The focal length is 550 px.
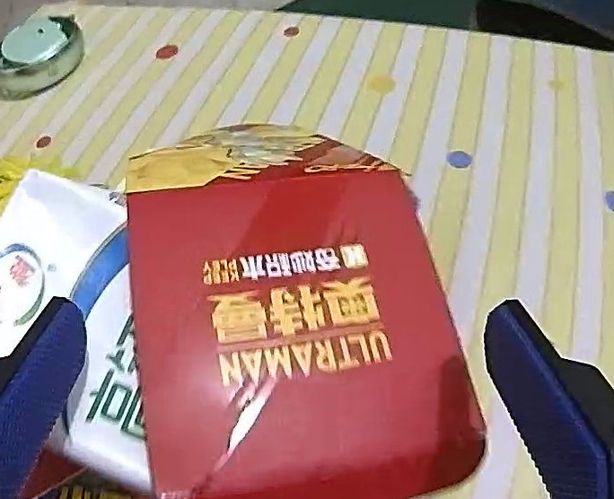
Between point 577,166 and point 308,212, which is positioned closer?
point 308,212

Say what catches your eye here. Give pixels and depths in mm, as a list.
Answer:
- red glossy carton (304, 339): 131 mm

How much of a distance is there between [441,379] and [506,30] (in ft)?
1.402

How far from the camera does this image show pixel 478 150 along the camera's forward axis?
0.846 feet

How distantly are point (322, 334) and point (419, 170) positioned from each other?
14.3cm

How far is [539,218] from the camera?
0.233 metres

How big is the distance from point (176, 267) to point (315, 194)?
4.4cm

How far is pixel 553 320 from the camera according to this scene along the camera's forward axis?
0.674ft

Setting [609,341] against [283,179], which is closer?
[283,179]

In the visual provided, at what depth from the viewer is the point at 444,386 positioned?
0.433ft

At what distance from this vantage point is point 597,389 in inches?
3.21

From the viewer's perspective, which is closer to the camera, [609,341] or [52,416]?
[52,416]

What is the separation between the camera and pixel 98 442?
0.116 metres

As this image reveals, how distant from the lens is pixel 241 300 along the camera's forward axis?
133 mm

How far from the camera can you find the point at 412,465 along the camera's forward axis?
0.122 metres

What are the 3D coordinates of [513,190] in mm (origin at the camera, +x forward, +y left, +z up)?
(243, -95, 25)

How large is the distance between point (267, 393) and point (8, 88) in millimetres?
308

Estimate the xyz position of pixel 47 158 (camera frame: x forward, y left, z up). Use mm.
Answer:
(286, 147, 48)
